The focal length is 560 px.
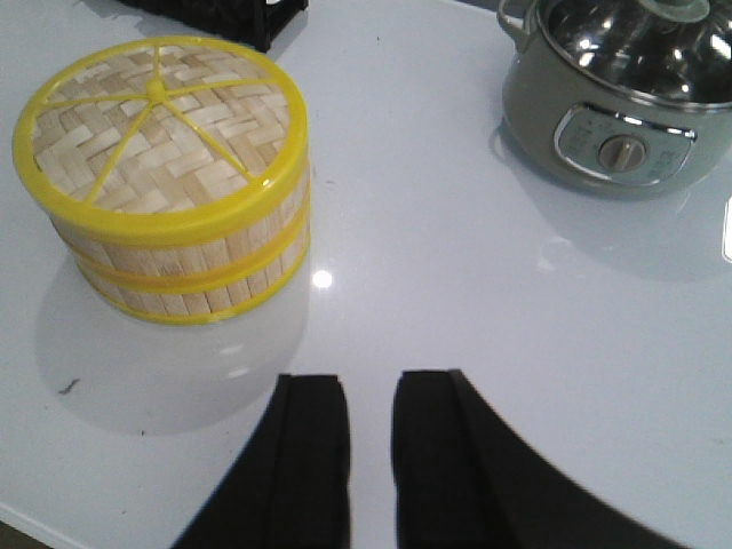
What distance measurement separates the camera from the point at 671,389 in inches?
19.55

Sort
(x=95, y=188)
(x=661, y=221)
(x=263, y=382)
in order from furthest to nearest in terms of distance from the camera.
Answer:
(x=661, y=221) > (x=263, y=382) > (x=95, y=188)

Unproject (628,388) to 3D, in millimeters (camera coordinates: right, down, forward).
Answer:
(231, 111, 494)

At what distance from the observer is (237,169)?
1.350 feet

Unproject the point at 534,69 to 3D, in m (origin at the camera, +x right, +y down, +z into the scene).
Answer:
(0.169, -0.189, 0.558)

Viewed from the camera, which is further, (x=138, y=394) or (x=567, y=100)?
(x=567, y=100)

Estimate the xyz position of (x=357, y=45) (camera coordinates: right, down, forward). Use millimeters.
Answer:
(-7, -280, 732)

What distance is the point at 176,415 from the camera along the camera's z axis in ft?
1.484

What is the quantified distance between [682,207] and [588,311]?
0.189 m

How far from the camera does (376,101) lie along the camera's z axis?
67.7 centimetres

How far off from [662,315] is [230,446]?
41.1 cm

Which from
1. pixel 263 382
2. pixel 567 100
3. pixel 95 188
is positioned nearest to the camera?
pixel 95 188

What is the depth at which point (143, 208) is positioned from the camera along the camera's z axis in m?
0.391

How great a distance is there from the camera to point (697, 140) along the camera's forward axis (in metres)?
0.520

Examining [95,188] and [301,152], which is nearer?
[95,188]

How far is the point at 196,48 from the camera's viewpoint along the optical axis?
48.3 cm

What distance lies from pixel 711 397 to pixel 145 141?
0.511 meters

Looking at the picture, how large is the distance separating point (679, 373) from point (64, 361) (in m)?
0.530

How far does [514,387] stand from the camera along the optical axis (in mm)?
488

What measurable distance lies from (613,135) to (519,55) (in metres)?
0.135

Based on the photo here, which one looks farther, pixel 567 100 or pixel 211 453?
pixel 567 100

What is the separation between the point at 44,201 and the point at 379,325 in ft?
0.923

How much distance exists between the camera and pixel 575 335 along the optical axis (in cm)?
52.0
